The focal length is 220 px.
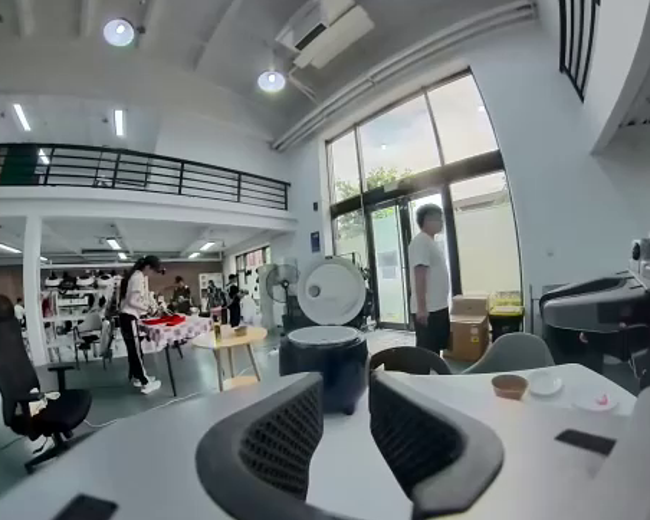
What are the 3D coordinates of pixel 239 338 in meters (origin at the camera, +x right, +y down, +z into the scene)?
(-0.668, 0.601, 1.591)

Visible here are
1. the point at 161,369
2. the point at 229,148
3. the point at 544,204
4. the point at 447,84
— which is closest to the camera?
the point at 544,204

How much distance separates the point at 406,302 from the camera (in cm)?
379.0

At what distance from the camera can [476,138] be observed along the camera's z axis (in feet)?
9.313

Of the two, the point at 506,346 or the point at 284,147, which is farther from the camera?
the point at 284,147

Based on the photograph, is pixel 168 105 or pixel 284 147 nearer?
pixel 168 105

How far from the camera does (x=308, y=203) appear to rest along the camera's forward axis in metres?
5.357

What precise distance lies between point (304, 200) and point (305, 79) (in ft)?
9.601

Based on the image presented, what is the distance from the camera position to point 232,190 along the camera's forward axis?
191.66 inches

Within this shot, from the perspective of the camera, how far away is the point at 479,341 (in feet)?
6.969

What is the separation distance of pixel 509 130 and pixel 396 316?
12.123 ft

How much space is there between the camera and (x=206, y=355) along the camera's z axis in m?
3.288

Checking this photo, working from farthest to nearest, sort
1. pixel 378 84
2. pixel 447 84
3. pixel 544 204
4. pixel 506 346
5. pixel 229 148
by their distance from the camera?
pixel 229 148 → pixel 378 84 → pixel 447 84 → pixel 544 204 → pixel 506 346

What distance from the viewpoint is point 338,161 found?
202.63 inches

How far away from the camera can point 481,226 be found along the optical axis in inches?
114.15

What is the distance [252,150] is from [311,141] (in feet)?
5.133

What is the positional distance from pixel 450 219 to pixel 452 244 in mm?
436

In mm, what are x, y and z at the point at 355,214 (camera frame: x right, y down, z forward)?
(667, -998, 4685)

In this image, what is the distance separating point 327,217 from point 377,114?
262.5 centimetres

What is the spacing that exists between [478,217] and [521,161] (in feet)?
3.487

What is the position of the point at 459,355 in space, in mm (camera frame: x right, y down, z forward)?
(1648, 1191, 2270)

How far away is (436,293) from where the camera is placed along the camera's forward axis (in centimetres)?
162.1

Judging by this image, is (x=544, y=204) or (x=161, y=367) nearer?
(x=544, y=204)
